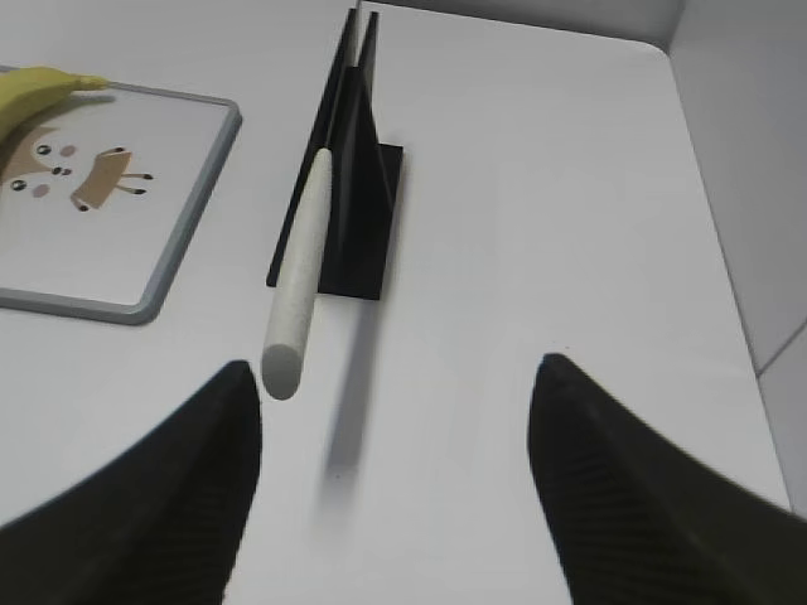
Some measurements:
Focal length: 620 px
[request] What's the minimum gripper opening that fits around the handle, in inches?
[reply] 0.8 in
